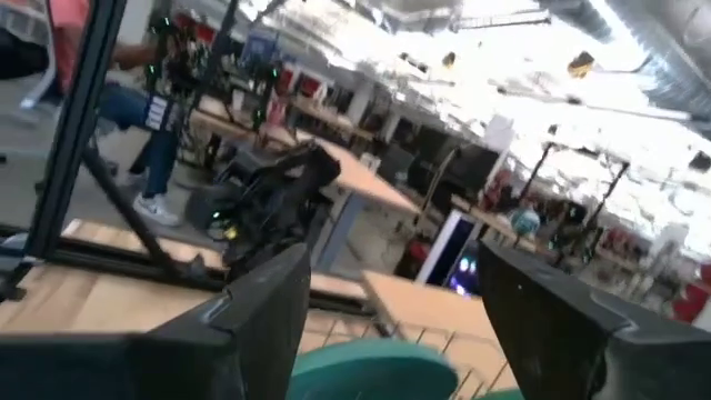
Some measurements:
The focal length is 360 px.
Operator: Camera distance of the spot at pixel <414, 319>, in centimetres? Roughly is fine. Leave out the unit.
Robot: 106
Operator: Camera distance of the spot at pixel <96, 281>, in centimetres? Roughly is fine. Leave out the unit.
Robot: 63
Operator: Camera distance of the spot at pixel <270, 376>, in centimetres? Roughly is fine. Leave out the unit.
Robot: 7
Operator: Camera distance of the spot at pixel <146, 97>, in centimetres? Roughly is fine. Leave out the unit.
Robot: 209
Operator: Camera distance of the spot at pixel <340, 323>, in centimetres? Roughly is fine. Leave out the unit.
Robot: 87
Operator: Camera distance of the spot at pixel <93, 17>, in centimetres? Roughly is fine. Leave out the unit.
Robot: 50
